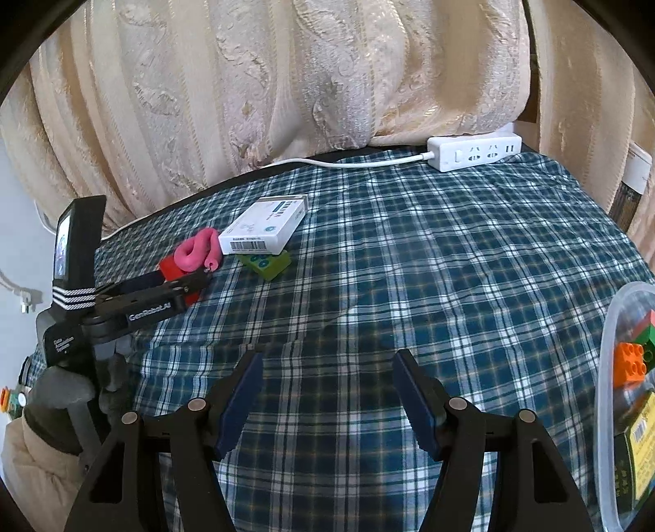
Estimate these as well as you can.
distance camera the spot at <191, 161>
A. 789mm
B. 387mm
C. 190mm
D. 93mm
B
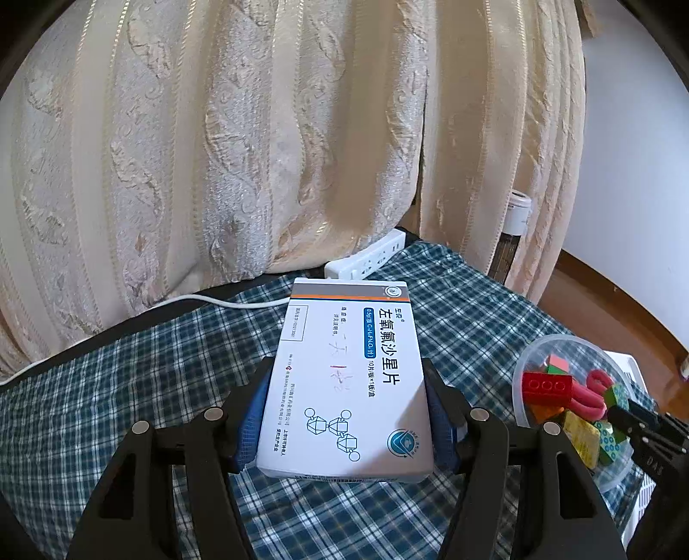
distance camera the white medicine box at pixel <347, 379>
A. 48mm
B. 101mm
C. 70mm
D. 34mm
B
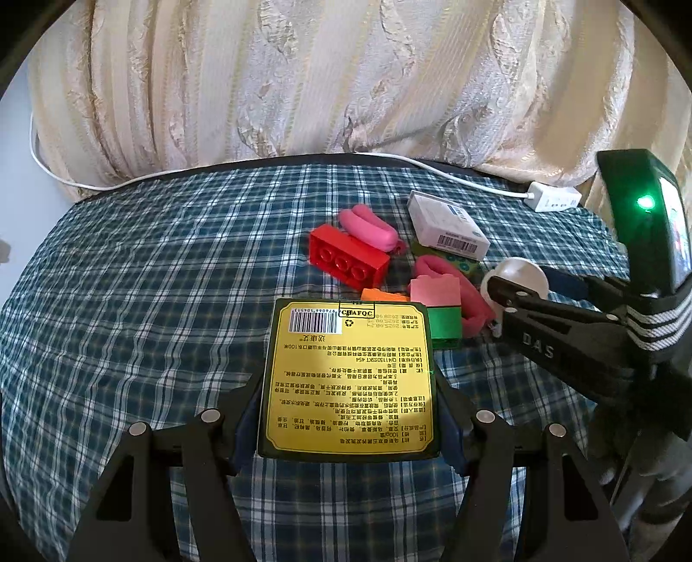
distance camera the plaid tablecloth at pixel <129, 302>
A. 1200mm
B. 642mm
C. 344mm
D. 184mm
D
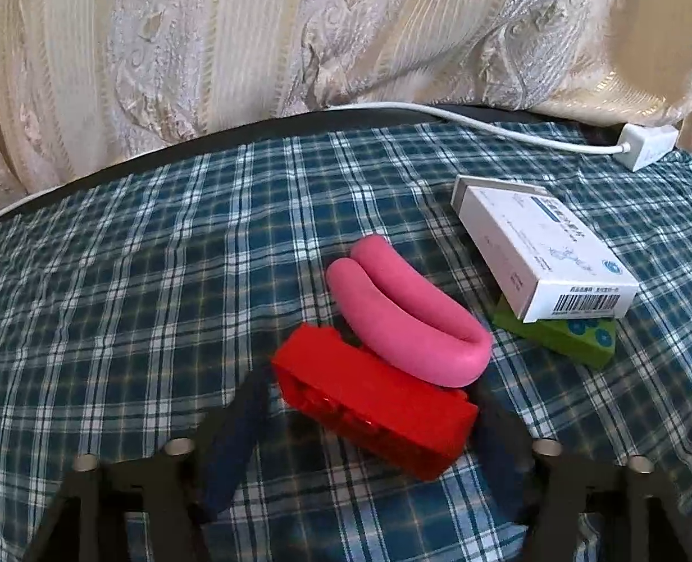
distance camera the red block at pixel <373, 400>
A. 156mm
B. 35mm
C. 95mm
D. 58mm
C
